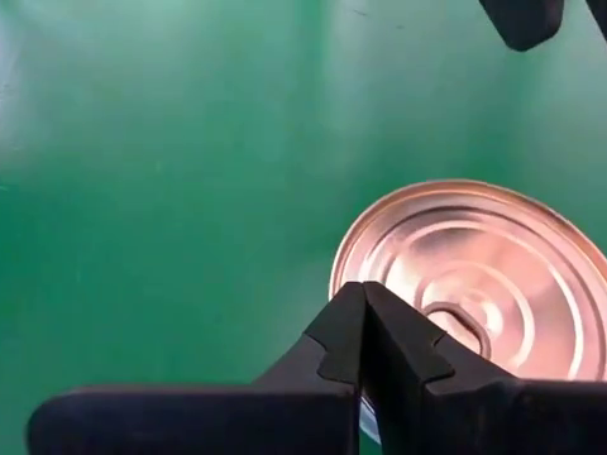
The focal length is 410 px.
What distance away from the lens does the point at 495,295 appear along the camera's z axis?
118 millimetres

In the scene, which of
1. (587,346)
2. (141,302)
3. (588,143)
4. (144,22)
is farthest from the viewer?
(144,22)

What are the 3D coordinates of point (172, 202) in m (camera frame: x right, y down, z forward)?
(-0.054, -0.010, 0.174)

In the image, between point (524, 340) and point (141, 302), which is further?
point (141, 302)

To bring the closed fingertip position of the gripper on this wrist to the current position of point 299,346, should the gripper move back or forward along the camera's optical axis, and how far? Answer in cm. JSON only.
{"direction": "back", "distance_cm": 3.9}

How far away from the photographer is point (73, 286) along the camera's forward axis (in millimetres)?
153

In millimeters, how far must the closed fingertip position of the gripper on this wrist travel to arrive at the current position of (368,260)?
15

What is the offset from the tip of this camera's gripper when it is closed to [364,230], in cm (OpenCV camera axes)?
(0.1, -1.9, 1.1)

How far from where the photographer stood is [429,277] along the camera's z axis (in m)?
0.121

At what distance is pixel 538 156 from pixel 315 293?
13.2cm

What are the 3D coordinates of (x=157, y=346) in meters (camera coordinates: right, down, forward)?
(-0.050, 0.041, 0.142)

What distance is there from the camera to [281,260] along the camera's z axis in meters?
0.161

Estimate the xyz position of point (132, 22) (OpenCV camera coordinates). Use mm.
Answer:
(-96, -116, 236)

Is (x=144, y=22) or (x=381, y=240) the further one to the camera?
(x=144, y=22)

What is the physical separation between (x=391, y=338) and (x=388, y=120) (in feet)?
0.496

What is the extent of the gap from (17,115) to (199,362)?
0.487ft

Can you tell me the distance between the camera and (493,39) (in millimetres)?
241

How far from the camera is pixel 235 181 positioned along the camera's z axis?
0.590ft

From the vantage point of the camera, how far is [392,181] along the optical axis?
182 millimetres

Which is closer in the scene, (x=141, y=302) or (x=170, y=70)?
(x=141, y=302)

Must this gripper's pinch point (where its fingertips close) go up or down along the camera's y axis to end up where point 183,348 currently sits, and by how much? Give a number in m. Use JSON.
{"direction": "down", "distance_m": 0.021}

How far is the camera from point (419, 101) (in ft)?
0.690

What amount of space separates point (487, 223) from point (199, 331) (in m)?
0.103

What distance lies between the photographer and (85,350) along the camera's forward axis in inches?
5.52

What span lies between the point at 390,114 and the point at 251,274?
0.109 metres

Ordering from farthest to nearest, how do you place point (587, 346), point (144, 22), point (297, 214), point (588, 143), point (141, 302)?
point (144, 22)
point (588, 143)
point (297, 214)
point (141, 302)
point (587, 346)

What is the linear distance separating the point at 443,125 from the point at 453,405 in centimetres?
17.8
